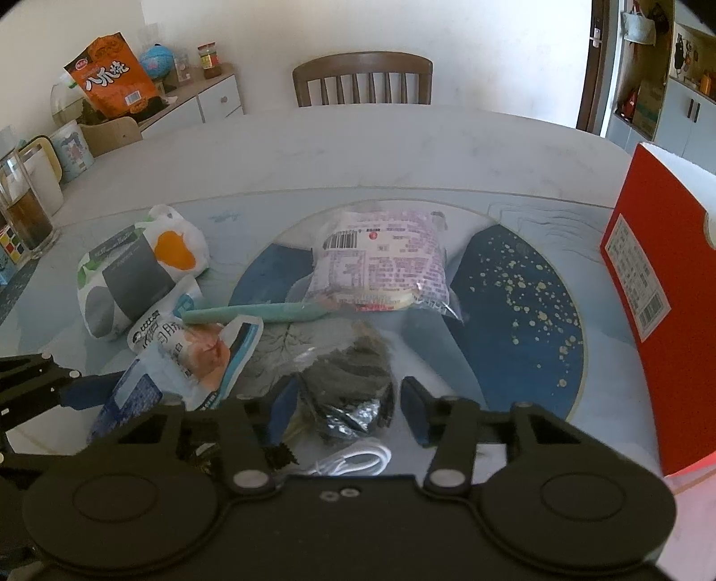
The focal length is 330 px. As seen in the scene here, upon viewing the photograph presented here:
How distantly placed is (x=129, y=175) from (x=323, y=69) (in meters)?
0.741

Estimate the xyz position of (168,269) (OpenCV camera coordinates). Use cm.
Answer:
(-13.4, -2.6, 21.8)

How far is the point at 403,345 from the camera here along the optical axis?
19.3cm

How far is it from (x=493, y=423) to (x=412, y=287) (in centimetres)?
10.7

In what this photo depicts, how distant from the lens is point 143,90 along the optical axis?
1.770ft

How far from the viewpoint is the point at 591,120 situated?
81.03 inches

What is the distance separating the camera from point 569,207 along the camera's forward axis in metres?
0.278

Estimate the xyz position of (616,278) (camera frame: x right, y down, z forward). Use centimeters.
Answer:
(21.4, -2.1, 20.5)

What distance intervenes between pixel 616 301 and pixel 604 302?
0.043 feet

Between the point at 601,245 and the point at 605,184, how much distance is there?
16.4cm

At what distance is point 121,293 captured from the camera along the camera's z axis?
0.202 m

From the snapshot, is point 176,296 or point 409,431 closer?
point 409,431

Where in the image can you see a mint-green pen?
(255, 312)

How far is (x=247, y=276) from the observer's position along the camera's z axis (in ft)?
0.794

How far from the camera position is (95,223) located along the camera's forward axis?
34.4 cm

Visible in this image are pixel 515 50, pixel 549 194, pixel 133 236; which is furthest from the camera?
pixel 515 50

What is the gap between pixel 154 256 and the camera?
0.697 feet

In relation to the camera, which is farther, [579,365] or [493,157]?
[493,157]
